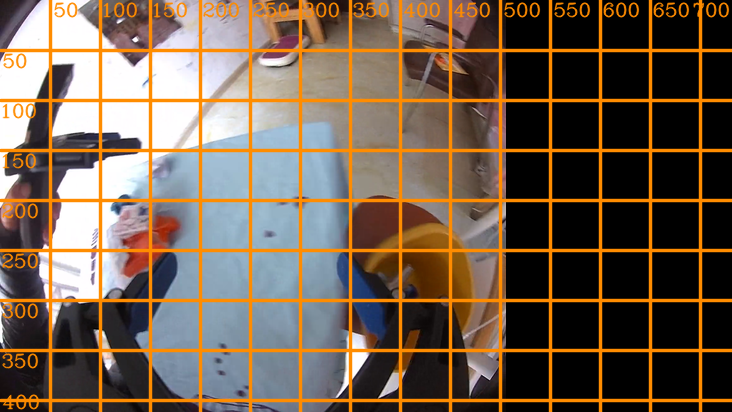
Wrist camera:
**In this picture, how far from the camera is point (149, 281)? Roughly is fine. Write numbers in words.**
Eight centimetres.

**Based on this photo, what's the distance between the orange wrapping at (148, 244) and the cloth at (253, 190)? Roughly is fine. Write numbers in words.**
Fifteen centimetres.

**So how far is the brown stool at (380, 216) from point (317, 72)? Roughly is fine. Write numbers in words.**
One hundred forty-one centimetres.

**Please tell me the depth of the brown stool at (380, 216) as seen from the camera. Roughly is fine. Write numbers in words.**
Forty-two centimetres.

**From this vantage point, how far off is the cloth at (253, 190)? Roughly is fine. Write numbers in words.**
Twenty-three centimetres.

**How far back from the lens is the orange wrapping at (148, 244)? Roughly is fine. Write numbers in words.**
Twenty-three centimetres.

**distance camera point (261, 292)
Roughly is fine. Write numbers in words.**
Eighteen centimetres.

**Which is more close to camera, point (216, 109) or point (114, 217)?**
Point (114, 217).

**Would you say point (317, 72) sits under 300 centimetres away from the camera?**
Yep.

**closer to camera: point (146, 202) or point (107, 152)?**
Point (107, 152).

